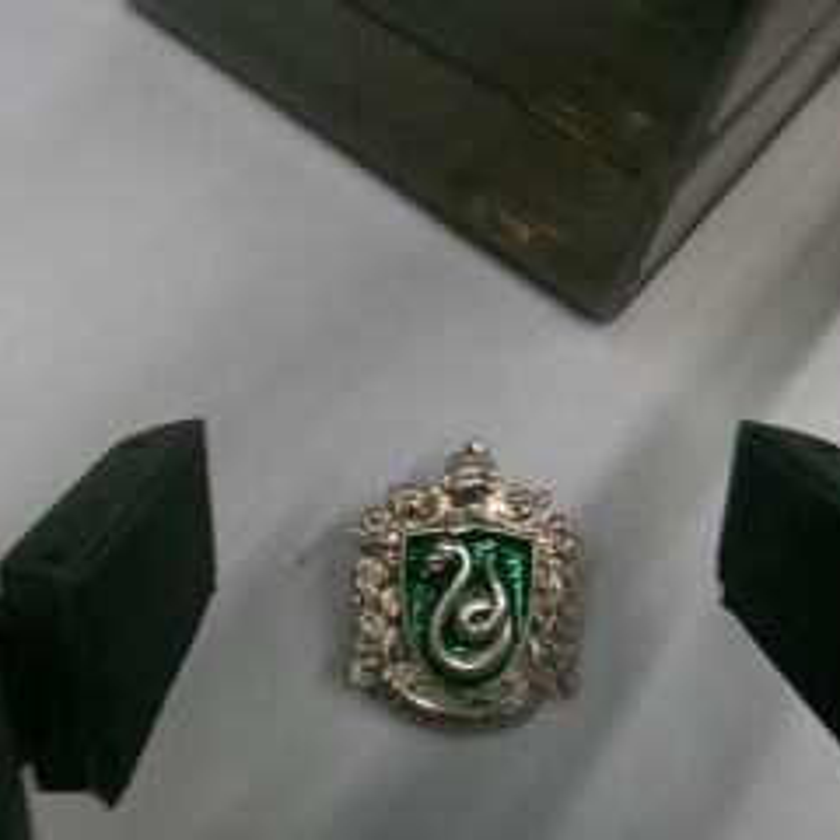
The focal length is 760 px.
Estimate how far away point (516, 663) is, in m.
0.109
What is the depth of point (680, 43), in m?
0.090
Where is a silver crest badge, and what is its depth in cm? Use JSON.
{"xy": [460, 603], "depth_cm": 10.8}
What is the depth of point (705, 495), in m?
0.129
